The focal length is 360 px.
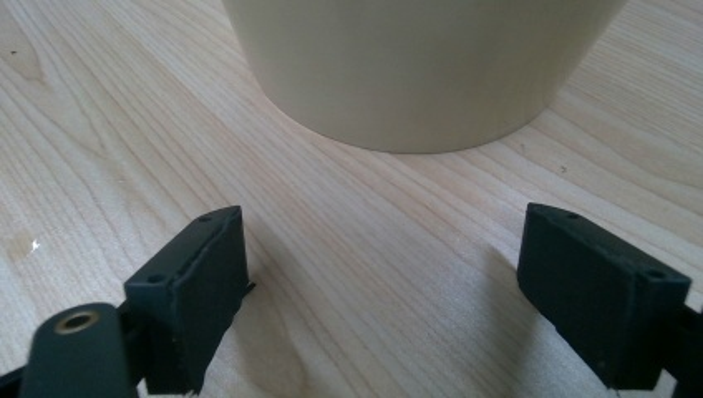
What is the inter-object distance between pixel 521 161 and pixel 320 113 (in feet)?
0.226

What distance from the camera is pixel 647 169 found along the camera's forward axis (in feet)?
0.391

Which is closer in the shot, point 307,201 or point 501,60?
point 501,60

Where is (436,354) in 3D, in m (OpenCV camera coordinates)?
(0.022, 0.040, 0.092)

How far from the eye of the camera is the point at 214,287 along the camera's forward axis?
69mm

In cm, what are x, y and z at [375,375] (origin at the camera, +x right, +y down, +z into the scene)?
(0.6, 4.4, 9.0)

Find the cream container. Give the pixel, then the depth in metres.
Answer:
[423,70], 0.091 metres

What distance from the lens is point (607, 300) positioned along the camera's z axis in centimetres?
6.4

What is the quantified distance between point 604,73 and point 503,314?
10.9 centimetres

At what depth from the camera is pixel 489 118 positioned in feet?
0.366

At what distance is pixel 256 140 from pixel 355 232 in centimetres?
5.0

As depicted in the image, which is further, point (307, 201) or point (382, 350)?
point (307, 201)

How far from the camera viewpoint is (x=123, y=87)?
14.0 cm

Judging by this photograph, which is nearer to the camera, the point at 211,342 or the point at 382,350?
the point at 211,342

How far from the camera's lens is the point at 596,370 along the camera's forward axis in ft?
0.217

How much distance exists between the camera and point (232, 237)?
79 millimetres

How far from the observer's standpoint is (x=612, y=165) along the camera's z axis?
120 mm

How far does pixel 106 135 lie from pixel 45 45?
6.4 centimetres
